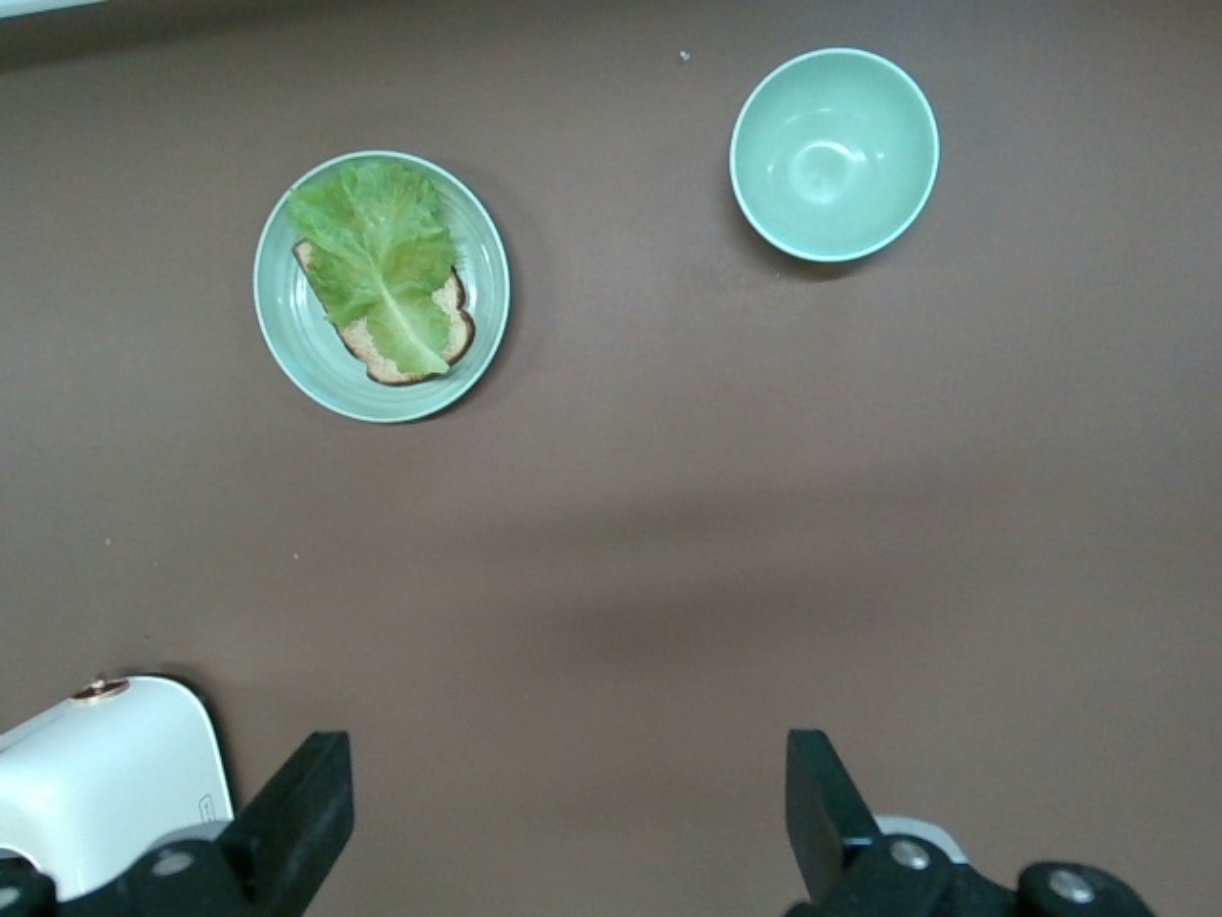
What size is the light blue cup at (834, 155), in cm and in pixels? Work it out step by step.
Physical size ≈ 13.5 cm
Opposite edges: (834, 48), (834, 260)
Apparent size = 260 - 48 = 212 px
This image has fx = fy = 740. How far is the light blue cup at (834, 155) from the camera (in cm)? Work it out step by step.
Distance from the camera = focal length × physical size / apparent size = 740 × 13.5 / 212 = 47.1 cm
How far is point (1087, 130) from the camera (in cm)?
51.3
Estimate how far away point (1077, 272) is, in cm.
52.6
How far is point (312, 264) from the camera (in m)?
0.555
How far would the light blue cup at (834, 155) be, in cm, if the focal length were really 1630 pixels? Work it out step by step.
Distance from the camera = focal length × physical size / apparent size = 1630 × 13.5 / 212 = 103.8 cm
